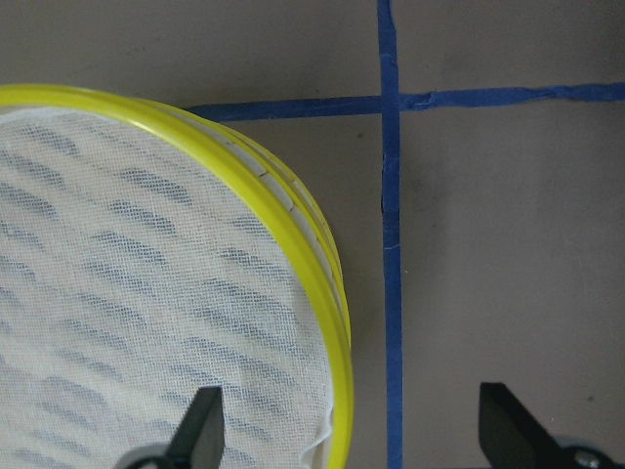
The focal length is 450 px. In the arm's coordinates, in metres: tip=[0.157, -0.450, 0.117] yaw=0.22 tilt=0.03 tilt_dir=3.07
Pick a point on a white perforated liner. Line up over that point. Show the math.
White perforated liner: pixel (148, 290)
Going straight down, the gripper lands at: (347, 390)
Error right in the picture ≈ -0.083 m
Error up in the picture ≈ 0.033 m
Picture right, in the arm's axes = (cos(yaw), sin(yaw)) = (cos(0.22), sin(0.22)) = (0.976, 0.218)
Picture up, in the arm's axes = (-sin(yaw), cos(yaw)) = (-0.218, 0.976)
Move = error right × picture right + error up × picture up = -0.083 × (0.976, 0.218) + 0.033 × (-0.218, 0.976) = (-0.088, 0.014) m
New position = tip + move = (0.157, -0.450) + (-0.088, 0.014) = (0.069, -0.436) m
Distance to move = √((-0.088)² + 0.014²) = 0.089 m
Lined up before the move (within 0.02 m)? 0.089 ≥ 0.02, so no
